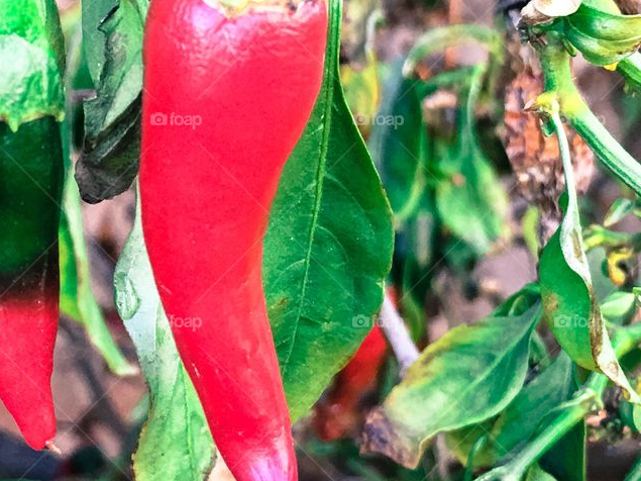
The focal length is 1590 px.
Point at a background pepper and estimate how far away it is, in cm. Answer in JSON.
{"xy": [353, 387], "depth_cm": 35.5}
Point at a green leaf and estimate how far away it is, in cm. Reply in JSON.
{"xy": [326, 251], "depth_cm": 24.4}
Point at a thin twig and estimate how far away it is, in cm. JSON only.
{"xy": [397, 332], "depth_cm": 33.9}
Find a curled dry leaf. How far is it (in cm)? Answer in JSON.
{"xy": [533, 140], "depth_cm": 30.1}
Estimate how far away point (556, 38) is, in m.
0.24
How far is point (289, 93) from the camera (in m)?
0.21
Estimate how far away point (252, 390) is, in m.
0.22
